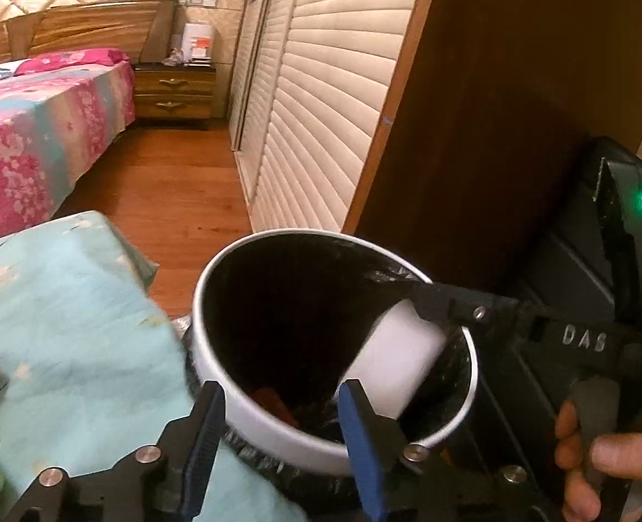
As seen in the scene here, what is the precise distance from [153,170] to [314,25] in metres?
0.910

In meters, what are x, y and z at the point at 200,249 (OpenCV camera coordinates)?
(-0.330, -0.038, 0.918)

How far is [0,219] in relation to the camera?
1.418 ft

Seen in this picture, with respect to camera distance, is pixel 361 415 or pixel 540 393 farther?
pixel 540 393

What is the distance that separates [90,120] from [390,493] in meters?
1.228

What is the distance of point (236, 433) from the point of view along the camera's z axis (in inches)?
5.38

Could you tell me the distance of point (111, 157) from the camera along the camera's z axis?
4.054 ft

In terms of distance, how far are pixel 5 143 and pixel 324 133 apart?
628 millimetres

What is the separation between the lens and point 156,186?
111.5cm

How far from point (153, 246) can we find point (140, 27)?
1261mm

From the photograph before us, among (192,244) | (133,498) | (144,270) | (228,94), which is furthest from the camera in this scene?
(228,94)

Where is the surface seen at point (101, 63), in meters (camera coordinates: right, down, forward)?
(-0.899, -0.905, 1.106)

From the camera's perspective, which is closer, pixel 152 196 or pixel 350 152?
pixel 350 152

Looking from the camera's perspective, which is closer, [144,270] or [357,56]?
[144,270]

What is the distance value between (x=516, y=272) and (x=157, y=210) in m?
0.986

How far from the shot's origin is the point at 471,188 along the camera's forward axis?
33.7cm

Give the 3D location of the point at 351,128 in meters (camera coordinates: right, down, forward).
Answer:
(0.043, -0.175, 0.433)

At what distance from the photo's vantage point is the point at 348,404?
0.104 meters

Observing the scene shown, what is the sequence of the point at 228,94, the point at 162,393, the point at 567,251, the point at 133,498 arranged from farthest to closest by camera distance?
the point at 228,94 > the point at 567,251 > the point at 162,393 > the point at 133,498

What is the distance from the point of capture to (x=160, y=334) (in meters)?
0.182

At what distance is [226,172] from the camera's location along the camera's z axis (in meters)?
1.327

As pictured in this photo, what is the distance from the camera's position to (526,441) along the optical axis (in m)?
0.398
